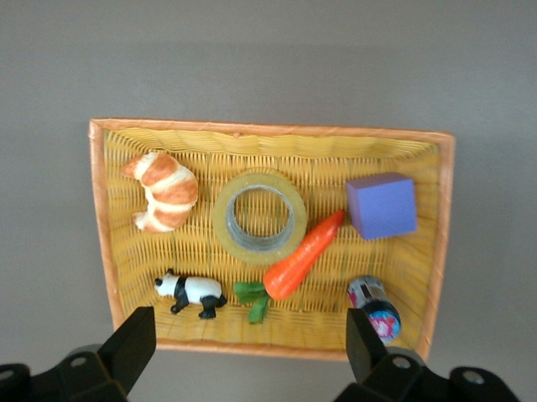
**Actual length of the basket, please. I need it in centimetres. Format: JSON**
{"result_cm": 39.7}

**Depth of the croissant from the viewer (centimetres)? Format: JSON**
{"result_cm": 37.4}

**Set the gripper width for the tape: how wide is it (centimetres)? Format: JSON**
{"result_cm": 10.9}

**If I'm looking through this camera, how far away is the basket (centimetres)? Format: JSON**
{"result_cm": 40.9}

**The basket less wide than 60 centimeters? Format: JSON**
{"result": true}

